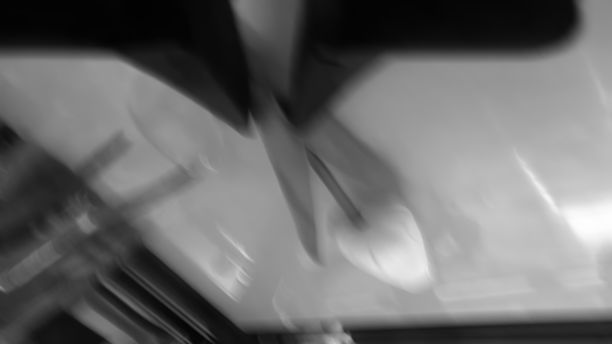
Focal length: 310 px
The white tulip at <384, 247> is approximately 3 centimeters in width.
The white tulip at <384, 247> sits 11 centimeters from the camera.
